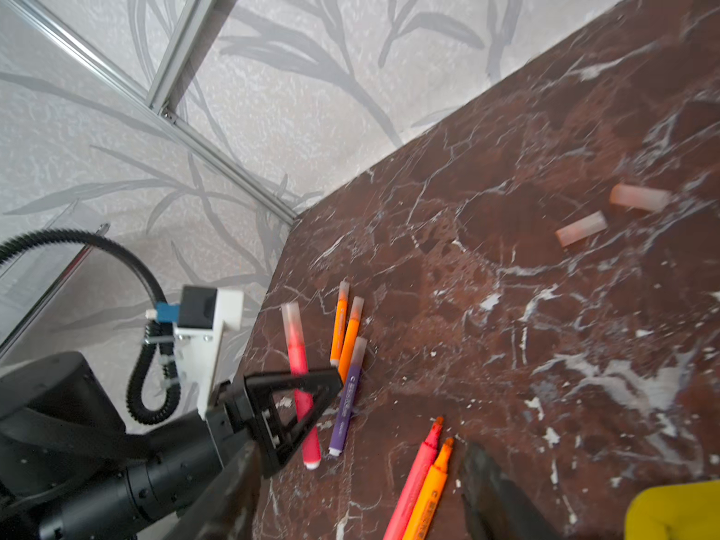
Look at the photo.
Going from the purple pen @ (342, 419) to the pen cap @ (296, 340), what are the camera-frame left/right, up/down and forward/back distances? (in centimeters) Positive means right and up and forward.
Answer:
-3.6, +10.5, -9.6
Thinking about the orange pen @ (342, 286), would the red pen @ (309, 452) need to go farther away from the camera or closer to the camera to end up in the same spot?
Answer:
farther
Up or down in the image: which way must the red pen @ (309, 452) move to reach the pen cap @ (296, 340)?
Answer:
up
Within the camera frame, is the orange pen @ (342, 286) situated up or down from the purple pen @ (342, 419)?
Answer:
up
